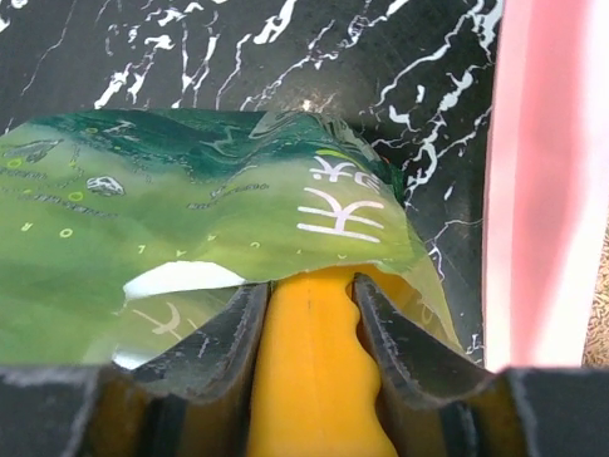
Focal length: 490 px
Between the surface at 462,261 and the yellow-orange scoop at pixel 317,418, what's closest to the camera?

The yellow-orange scoop at pixel 317,418.

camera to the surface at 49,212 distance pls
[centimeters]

17.7cm.

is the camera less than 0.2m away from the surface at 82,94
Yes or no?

No.

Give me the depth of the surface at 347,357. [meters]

0.095m.

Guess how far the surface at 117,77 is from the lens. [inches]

15.1in.

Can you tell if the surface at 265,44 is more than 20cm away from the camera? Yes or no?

Yes.

